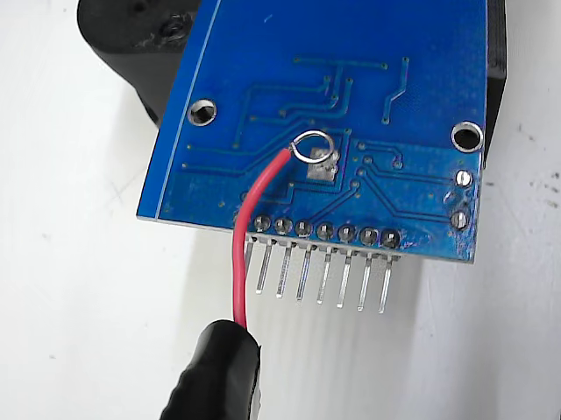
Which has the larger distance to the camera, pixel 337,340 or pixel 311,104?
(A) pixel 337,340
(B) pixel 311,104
A

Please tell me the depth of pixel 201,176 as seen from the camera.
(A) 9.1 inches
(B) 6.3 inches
B

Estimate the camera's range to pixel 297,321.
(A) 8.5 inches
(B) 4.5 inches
A

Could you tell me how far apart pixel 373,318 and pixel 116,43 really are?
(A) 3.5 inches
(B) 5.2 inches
B

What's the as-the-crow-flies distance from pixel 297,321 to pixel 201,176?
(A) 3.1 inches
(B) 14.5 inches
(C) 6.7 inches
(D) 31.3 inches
A

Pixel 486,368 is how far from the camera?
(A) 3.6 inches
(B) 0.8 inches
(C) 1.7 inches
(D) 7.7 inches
D

